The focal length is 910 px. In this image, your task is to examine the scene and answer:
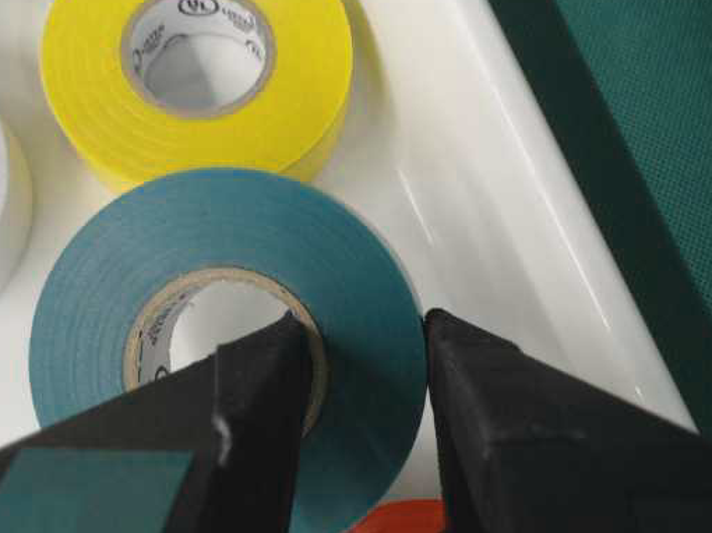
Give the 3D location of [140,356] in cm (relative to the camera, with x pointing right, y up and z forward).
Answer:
(-3.3, -1.4, 14.2)

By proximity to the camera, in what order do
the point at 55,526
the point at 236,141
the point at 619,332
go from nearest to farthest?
the point at 55,526 < the point at 619,332 < the point at 236,141

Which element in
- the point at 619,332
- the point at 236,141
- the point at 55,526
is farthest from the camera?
the point at 236,141

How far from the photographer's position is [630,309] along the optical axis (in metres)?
0.190

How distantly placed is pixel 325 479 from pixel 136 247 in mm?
47

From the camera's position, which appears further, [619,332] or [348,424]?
[619,332]

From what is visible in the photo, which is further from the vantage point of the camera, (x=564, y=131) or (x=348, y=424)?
(x=564, y=131)

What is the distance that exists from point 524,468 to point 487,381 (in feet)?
0.087

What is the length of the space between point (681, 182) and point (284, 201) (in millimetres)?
144

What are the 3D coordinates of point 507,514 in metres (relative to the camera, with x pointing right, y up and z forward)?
(0.014, -0.023, 0.082)

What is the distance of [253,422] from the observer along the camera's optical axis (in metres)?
0.107

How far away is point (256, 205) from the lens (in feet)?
0.463

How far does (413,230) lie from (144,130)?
0.071 meters

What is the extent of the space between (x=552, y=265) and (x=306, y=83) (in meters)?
0.078

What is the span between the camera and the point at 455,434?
120 mm

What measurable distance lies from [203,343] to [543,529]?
15.2 centimetres

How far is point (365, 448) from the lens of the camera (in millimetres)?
142

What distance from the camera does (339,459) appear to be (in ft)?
0.465

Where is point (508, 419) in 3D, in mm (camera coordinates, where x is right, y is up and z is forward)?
(17, -17, 98)

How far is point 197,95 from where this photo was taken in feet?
0.799

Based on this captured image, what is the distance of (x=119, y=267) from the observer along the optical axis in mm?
141

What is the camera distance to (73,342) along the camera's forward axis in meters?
0.141
